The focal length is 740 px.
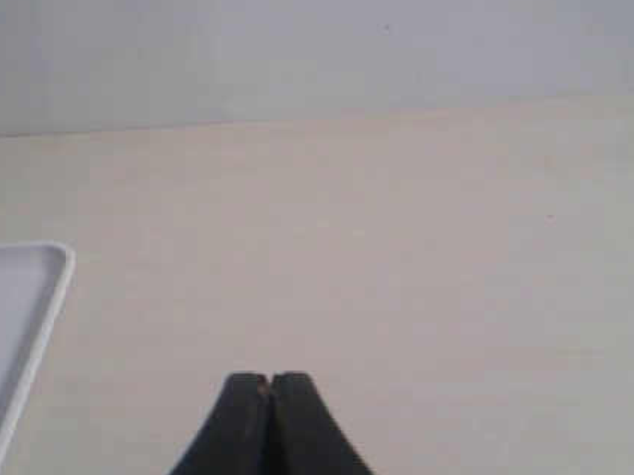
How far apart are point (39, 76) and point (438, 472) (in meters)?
0.500

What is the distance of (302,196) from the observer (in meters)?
0.565

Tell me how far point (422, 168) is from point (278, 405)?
50.5cm

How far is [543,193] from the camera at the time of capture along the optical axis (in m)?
0.553

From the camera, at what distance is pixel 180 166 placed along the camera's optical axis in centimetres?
61.3

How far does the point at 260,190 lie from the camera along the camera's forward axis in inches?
22.59

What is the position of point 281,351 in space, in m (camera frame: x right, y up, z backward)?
(-0.020, -0.064, -0.416)

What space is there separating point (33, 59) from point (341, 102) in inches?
11.02

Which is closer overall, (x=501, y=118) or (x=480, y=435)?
(x=480, y=435)

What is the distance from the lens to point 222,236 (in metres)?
0.520

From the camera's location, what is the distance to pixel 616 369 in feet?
1.308

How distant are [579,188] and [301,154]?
0.715ft

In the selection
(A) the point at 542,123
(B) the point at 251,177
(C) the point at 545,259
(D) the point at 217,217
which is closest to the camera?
(C) the point at 545,259

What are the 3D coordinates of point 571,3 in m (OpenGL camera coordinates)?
(0.214, 0.198, -0.639)

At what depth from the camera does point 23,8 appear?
615 mm

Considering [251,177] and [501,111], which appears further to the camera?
[501,111]

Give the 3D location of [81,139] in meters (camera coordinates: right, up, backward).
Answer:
(-0.217, 0.090, -0.666)

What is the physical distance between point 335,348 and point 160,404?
10.1 cm

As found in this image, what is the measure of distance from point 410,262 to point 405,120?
227 millimetres

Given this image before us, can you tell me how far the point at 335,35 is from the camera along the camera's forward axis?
644 mm

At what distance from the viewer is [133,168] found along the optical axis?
2.013 feet

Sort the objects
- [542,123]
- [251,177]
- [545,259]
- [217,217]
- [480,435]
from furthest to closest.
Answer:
1. [542,123]
2. [251,177]
3. [217,217]
4. [545,259]
5. [480,435]
